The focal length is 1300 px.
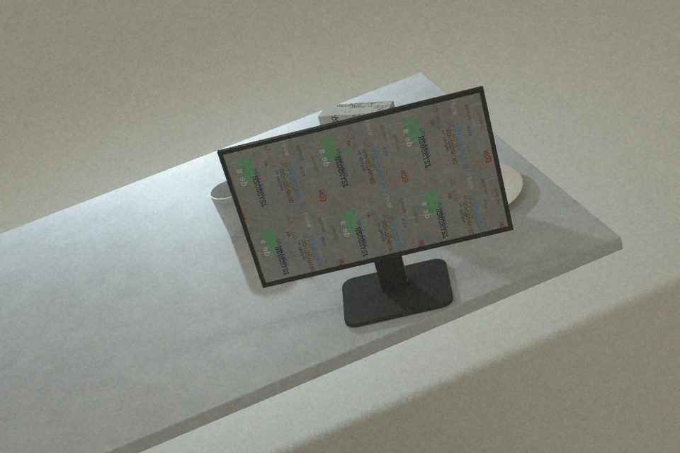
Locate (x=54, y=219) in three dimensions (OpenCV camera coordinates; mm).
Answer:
(-725, -19, 3288)

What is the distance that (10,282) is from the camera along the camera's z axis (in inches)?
120.45

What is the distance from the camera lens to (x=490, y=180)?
2485mm

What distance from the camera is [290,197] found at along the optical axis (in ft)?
8.163

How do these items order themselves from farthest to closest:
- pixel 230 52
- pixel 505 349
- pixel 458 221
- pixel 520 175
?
pixel 230 52, pixel 505 349, pixel 520 175, pixel 458 221

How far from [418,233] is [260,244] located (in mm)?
311

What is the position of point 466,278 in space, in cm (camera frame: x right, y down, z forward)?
(25.4, 10.4, 260.0)

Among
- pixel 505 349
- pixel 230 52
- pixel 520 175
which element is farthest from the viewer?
pixel 230 52

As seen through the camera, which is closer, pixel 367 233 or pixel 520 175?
pixel 367 233

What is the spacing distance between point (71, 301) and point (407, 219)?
852 millimetres

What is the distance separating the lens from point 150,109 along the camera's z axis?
17.572 feet

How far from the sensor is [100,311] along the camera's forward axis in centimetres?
284.6

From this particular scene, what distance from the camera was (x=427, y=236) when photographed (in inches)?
100.13

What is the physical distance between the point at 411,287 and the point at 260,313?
32.4 centimetres

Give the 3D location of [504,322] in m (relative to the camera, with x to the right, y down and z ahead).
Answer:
(0.445, 0.259, 3.504)

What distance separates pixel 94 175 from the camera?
4947mm

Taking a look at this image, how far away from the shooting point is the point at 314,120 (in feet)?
11.152

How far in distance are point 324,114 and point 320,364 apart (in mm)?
667

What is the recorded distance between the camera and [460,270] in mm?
2631

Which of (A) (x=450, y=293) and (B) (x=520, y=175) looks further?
(B) (x=520, y=175)

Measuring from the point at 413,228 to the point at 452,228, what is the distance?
0.078m

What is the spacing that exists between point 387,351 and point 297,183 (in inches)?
45.34

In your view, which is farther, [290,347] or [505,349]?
[505,349]
